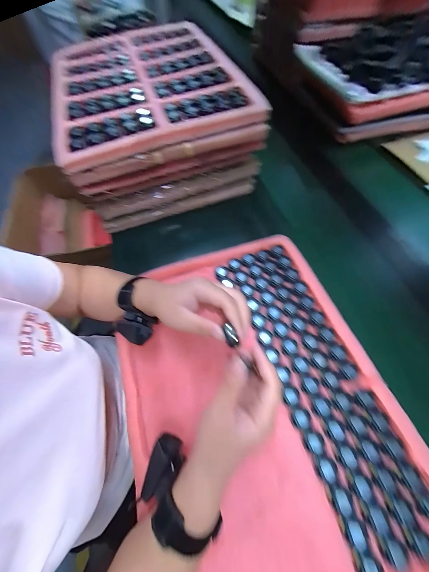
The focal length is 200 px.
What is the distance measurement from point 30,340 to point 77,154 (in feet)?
0.989

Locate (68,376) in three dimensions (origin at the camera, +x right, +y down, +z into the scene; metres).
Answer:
(-0.179, 0.111, 0.248)

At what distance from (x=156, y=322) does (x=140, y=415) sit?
140 millimetres

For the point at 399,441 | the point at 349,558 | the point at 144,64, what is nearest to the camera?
the point at 349,558

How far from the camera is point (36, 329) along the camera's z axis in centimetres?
24.0

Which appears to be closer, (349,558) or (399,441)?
(349,558)

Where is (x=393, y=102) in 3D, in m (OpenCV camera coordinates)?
(0.517, -0.529, 0.585)

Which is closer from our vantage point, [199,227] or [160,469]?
[160,469]

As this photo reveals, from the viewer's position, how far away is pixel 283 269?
404 millimetres

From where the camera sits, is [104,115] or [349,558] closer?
[349,558]

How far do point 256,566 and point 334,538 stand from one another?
0.320 ft

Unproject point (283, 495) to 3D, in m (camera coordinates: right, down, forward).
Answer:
(0.088, 0.266, 0.257)

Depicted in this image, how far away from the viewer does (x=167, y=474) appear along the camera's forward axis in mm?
223

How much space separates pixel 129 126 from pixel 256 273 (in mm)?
348

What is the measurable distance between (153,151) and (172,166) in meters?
0.044

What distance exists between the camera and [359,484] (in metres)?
0.258

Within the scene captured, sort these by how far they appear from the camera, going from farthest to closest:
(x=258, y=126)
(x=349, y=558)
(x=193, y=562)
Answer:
(x=258, y=126)
(x=349, y=558)
(x=193, y=562)

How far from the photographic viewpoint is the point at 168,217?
50.8 cm

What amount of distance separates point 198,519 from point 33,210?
3.395ft

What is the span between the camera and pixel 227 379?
7.83 inches

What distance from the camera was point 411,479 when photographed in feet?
0.844

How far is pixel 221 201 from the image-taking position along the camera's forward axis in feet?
1.698

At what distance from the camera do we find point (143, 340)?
0.956 feet
